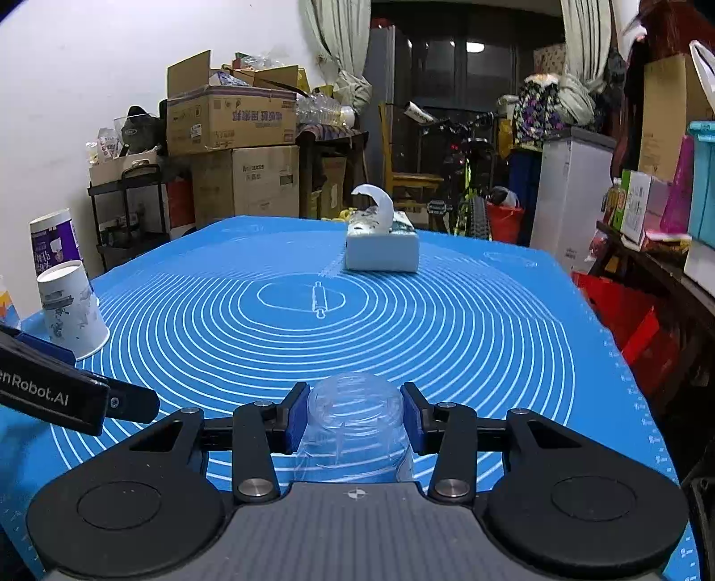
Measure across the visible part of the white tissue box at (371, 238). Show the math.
Real size ≈ 8.5 cm
Edge pixels: (346, 238), (418, 240)
Size in pixels = √((418 − 346)² + (240 − 238)²) = 72 px
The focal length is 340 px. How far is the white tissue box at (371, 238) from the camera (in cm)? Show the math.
Distance = focal length × real size / size in pixels = 340 × 8.5 / 72 = 40.1 cm
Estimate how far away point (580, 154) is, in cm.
102.6
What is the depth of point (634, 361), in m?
0.57
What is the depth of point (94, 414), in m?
0.09
